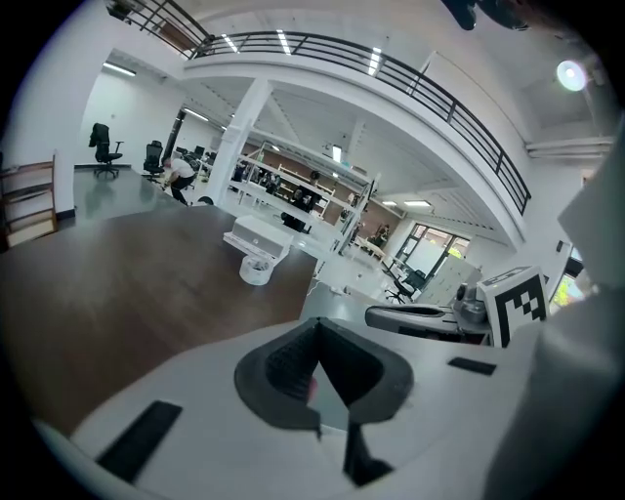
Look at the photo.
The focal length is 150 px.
**Question:** Which sits closer to the camera, pixel (254, 236) or pixel (439, 229), in this frame?
**Answer:** pixel (254, 236)

**Question:** Give an estimate of the distance between pixel (254, 236) and pixel (439, 229). [m] Round it.
**Answer:** 5.68

**Question:** Which is closer: pixel (331, 328), pixel (267, 281)?
**Answer:** pixel (331, 328)

**Question:** Pixel (217, 341) is how far from the camera (m)? Round it.
**Answer:** 0.24

**Question:** Depth reading at pixel (197, 237) (m)? Round it.
**Answer:** 0.50

**Question:** distance from pixel (298, 266) to pixel (267, 281) (m)? Round it.
**Answer:** 0.24

**Question:** What is the Euclidean distance between pixel (197, 237) and pixel (217, 341) (m)? Round it.
**Answer:** 0.44

